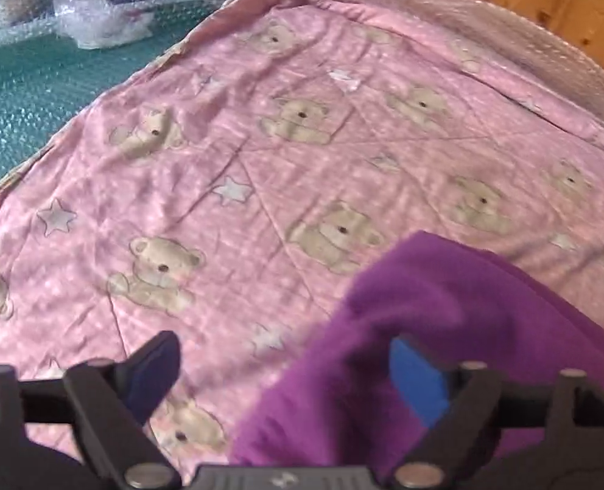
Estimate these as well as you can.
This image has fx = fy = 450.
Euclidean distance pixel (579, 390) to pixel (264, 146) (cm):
32.5
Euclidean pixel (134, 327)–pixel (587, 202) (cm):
43.3
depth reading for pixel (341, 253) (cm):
32.7
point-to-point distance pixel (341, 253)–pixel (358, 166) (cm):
8.7
